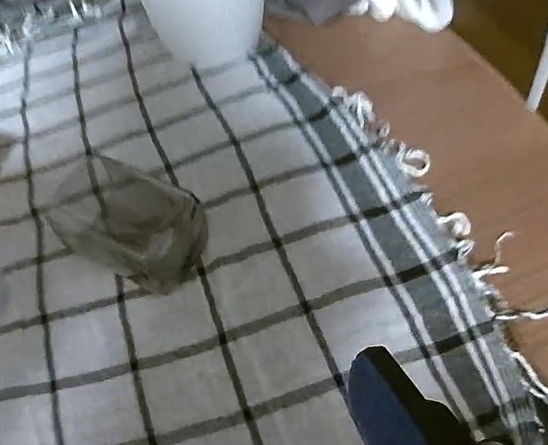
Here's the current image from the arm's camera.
<question>Tell me the depth offset from the surface at 43,239 to the surface at 488,30. Report lengths in cm. No need to be exact.</question>
<answer>10</answer>
<question>Going by depth from the camera, is the surface at 185,420 the nearer one relative to the surface at 390,102? Answer yes or no.</question>
<answer>Yes.</answer>
<question>Which is the closer of the two, the surface at 21,272 or the surface at 193,36?</question>
<answer>surface at 21,272</answer>
<question>Tell me how far into the scene the surface at 315,218 sits, measured from the camera. Report lengths in cm. No need to be exact.</question>
<answer>35</answer>
